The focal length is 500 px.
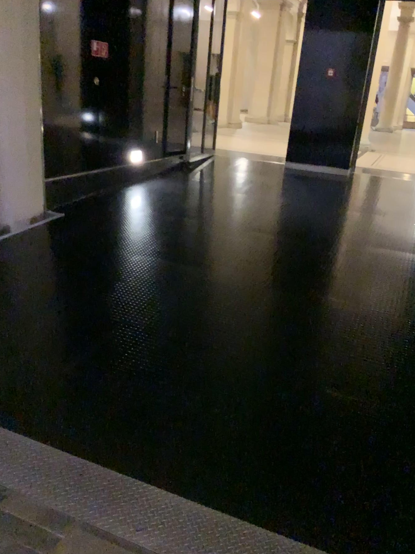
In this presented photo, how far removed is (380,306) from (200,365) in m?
1.51

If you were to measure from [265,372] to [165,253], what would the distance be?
184 centimetres

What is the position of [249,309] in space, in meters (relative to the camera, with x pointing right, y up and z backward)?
(0.29, -0.22, -3.44)

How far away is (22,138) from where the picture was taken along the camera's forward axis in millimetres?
4792

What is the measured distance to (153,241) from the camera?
14.9ft

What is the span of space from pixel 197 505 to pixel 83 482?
0.46m

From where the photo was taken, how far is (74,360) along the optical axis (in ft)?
8.99

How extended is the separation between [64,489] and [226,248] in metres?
2.83

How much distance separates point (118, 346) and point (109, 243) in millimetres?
1715

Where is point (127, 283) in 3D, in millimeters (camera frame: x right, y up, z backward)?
(-591, -49, -3698)

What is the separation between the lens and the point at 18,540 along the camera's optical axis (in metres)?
1.72

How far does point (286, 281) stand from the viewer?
3.88 m

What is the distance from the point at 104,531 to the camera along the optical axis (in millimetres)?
1771

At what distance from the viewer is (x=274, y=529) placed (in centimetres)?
181

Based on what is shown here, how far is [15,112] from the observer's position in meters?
4.72

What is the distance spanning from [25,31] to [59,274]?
7.66 feet

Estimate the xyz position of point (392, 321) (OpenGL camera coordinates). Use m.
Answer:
(1.25, -0.30, -3.36)

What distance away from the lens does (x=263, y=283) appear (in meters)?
3.83
